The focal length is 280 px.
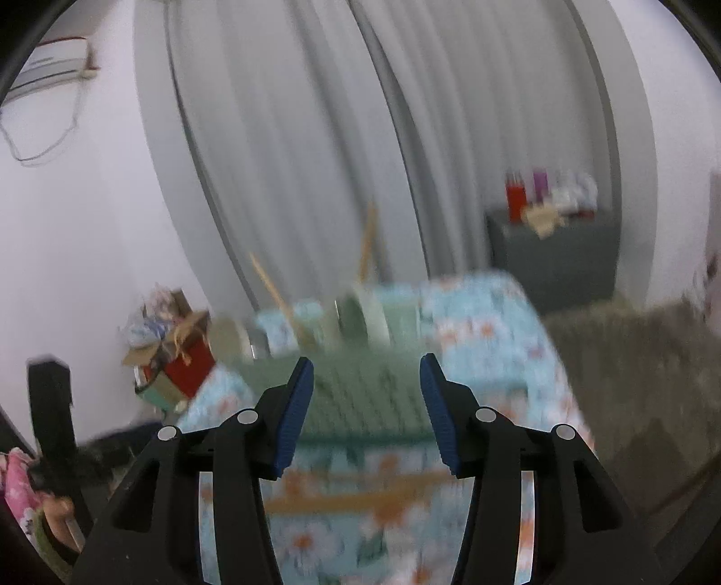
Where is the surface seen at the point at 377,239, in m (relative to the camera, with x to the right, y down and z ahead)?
(0.046, -0.248, 1.181)

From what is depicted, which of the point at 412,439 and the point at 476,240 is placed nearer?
the point at 412,439

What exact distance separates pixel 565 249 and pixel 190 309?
5.576 feet

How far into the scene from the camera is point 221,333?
0.24 metres

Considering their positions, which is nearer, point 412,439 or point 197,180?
point 412,439

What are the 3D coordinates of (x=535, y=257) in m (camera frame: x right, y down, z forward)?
(0.559, -0.131, 0.793)

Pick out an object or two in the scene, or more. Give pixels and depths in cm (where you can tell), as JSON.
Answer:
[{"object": "caddy", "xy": [365, 396]}, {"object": "cloth", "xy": [496, 324], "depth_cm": 33.5}]

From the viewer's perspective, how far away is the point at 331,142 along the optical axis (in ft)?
3.36

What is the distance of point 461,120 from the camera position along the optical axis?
80.7cm

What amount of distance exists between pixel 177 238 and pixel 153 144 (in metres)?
0.53

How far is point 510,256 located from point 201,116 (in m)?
1.59

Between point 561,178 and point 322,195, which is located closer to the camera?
point 561,178

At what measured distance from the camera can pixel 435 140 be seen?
2.673ft

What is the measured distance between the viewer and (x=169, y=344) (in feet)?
3.40

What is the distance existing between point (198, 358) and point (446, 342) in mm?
1243

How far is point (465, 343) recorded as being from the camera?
0.33 meters

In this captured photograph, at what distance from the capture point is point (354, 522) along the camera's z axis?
200mm

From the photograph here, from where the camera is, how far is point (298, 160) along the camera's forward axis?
1.08 metres
